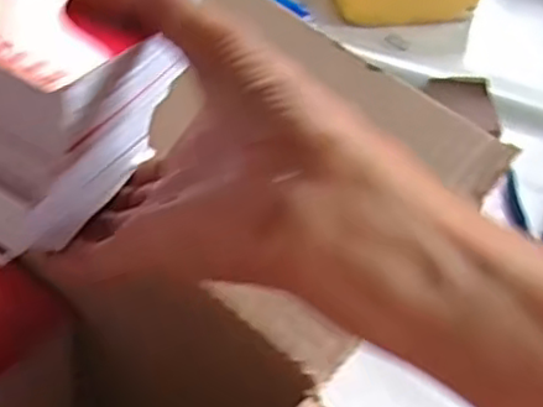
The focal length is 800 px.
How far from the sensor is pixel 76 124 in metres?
0.238

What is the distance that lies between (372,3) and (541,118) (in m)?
0.238

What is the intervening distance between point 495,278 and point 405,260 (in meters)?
0.025

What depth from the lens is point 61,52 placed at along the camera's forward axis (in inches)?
9.02

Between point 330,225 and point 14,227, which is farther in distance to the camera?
point 14,227

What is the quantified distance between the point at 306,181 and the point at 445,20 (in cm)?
87.7

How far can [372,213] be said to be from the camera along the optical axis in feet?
0.688

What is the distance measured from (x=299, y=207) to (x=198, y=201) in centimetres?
3.5

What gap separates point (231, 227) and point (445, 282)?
0.058 metres

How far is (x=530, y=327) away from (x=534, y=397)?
2.1cm

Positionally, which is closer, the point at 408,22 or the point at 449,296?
the point at 449,296

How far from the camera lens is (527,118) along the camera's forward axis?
0.933 m

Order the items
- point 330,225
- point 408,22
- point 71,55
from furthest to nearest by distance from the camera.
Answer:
point 408,22, point 71,55, point 330,225

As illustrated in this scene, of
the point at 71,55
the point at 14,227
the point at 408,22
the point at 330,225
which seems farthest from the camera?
the point at 408,22

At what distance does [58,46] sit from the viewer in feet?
0.756

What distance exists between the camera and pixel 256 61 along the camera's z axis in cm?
22.9

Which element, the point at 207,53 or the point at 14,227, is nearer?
the point at 207,53

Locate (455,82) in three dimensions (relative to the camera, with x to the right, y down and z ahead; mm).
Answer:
(205, -135, 903)

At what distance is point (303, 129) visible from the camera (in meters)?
0.216

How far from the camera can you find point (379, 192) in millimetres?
212

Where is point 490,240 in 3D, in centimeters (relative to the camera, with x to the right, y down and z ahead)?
(5.9, 1.0, 22.1)

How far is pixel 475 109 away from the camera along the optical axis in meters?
0.879

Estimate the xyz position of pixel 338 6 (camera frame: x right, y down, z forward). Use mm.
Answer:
(84, -249, 1012)
